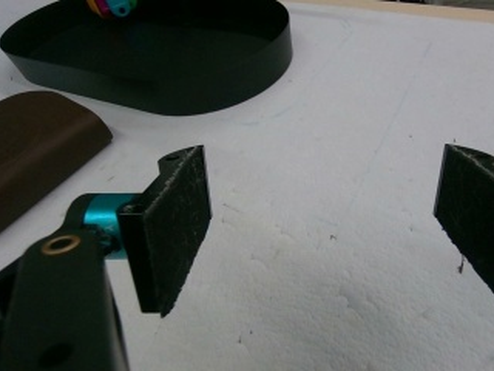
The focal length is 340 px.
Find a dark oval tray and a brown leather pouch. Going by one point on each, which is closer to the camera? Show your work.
Dark oval tray: pixel (181, 59), depth: about 31.1 cm
Brown leather pouch: pixel (37, 135), depth: about 20.8 cm
Comparison: 20.8 < 31.1
Closer to the camera: brown leather pouch
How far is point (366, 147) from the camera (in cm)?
20.6
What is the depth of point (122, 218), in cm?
7.4
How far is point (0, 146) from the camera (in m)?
0.204
